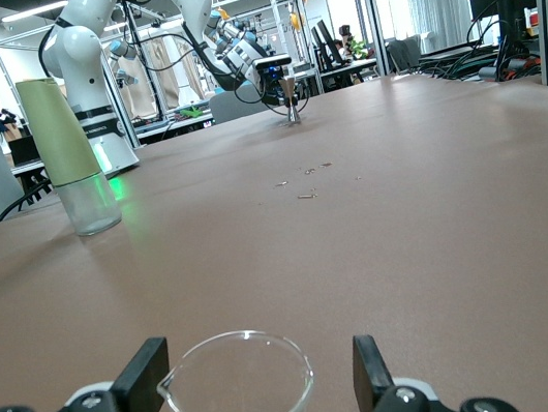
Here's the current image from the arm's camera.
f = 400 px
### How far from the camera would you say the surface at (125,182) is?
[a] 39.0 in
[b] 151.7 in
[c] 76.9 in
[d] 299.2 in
a

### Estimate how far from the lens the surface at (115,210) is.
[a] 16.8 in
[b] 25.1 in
b

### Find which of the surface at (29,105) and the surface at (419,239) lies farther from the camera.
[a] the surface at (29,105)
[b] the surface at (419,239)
a

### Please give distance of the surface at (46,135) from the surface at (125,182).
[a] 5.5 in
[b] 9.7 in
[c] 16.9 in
c

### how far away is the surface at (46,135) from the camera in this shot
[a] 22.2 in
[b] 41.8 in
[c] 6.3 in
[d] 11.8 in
a

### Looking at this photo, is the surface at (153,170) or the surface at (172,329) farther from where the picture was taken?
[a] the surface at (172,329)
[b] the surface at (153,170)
b

